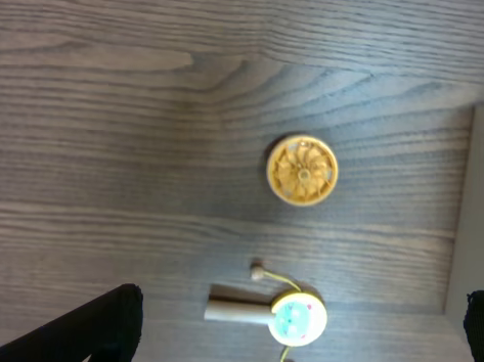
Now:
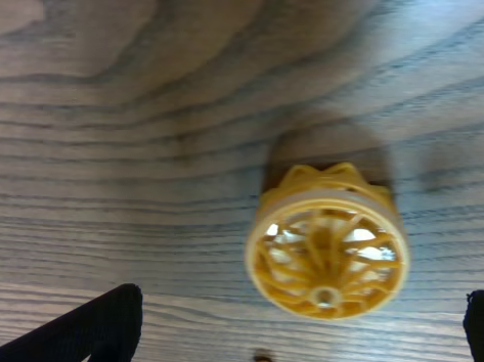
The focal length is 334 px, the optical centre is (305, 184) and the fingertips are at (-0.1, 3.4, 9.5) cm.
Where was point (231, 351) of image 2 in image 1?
[238, 261]
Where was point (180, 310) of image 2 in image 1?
[212, 227]
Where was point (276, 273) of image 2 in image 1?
[282, 174]
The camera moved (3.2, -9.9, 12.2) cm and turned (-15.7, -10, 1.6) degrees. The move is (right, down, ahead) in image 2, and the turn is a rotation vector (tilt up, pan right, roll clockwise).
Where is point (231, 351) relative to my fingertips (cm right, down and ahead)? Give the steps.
In image 1: (238, 261)
Lens distortion: small
With the camera's turn undone = (238, 261) rotated by (15.7, 10, -1.6) degrees = (299, 168)
Shift in y = 168 - 351 = -183 px
Pixels from centre = 168 - 184 = -16 px
Depth = (focal length × move down - pixels from centre × move ahead) / shift = (334 × (-9.9) - (-16) × 12.2) / (-183) = (-3306.6 - (-195.2)) / (-183) = -3111.4 / (-183) = 17.0 cm
Right of the camera = (x - centre x) × depth / focal length = (231 - 305) × 17.0 / 334 = -3.8 cm
Down from the camera = (y - centre y) × depth / focal length = (351 - 184) × 17.0 / 334 = 8.5 cm
From the fingertips = (right, down, depth) - fingertips = (-3.8, 8.5, 17.0) - (-0.1, 3.4, 9.5) = (-3.7, 5.1, 7.5) cm
Between the fingers? no
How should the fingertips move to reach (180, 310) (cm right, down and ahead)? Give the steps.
In image 1: (212, 227)
Lens distortion: small
With the camera's turn undone = (212, 227) rotated by (15.7, 10, -1.6) degrees = (273, 136)
Shift in y = 136 - 310 = -174 px
Pixels from centre = 136 - 184 = -48 px
Depth = (focal length × move down - pixels from centre × move ahead) / shift = (334 × (-9.9) - (-48) × 12.2) / (-174) = (-3306.6 - (-585.6)) / (-174) = -2721 / (-174) = 15.6 cm
Right of the camera = (x - centre x) × depth / focal length = (180 - 305) × 15.6 / 334 = -5.8 cm
Down from the camera = (y - centre y) × depth / focal length = (310 - 184) × 15.6 / 334 = 5.9 cm
From the fingertips = (right, down, depth) - fingertips = (-5.8, 5.9, 15.6) - (-0.1, 3.4, 9.5) = (-5.7, 2.5, 6.1) cm
Between the fingers? no
